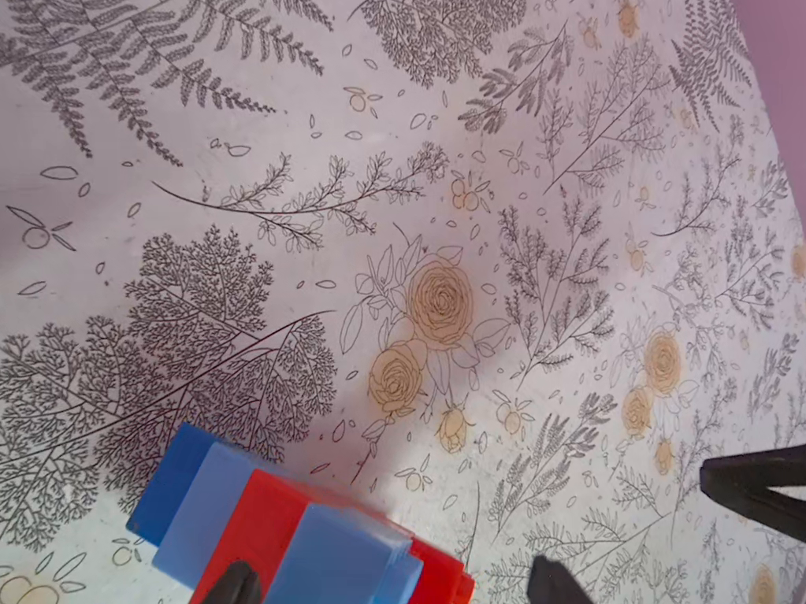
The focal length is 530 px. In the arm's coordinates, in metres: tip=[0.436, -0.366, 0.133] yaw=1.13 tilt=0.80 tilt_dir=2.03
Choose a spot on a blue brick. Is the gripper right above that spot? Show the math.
Blue brick: pixel (167, 489)
Spot straight below the gripper: (228, 464)
Gap right in the picture ~ -0.024 m
Gap up in the picture ~ 0.000 m
Picture right, in the arm's axes = (cos(yaw), sin(yaw)) = (cos(1.13), sin(1.13)) = (0.427, 0.904)
Picture up, in the arm's axes = (-sin(yaw), cos(yaw)) = (-0.904, 0.427)
Move = gap right * picture right + gap up * picture up = -0.024 * (0.427, 0.904) + 0.000 * (-0.904, 0.427) = (-0.010, -0.022) m
New position = tip + move = (0.436, -0.366) + (-0.010, -0.022) = (0.426, -0.388) m
Distance to move = sqrt((-0.010)**2 + (-0.022)**2) = 0.024 m
Lined up (within 0.02 m)? 0.024 >= 0.02, so no
